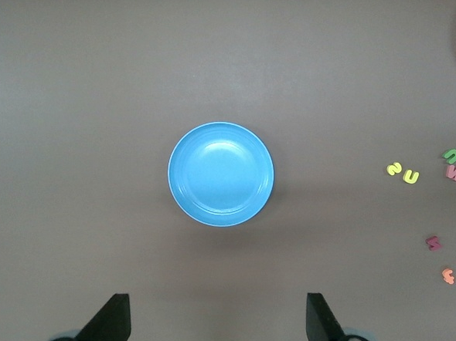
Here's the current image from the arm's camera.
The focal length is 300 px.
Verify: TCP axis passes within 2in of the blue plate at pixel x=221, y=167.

no

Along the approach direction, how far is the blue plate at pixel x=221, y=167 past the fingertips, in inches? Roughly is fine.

16in

